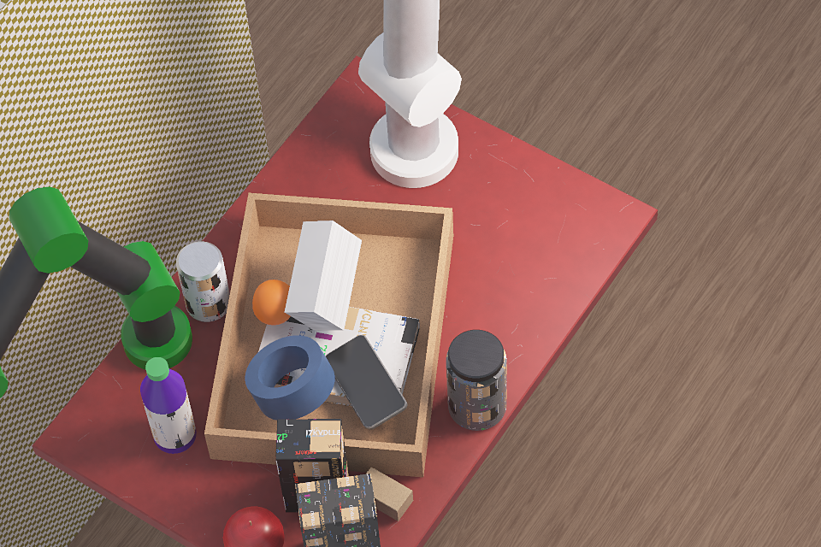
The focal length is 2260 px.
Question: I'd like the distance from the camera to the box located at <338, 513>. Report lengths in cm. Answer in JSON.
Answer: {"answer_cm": 291}

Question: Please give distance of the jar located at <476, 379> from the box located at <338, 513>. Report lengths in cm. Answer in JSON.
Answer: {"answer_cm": 28}

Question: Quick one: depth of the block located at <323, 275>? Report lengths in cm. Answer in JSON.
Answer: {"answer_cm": 316}

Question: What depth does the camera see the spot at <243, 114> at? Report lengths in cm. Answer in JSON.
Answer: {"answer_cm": 382}

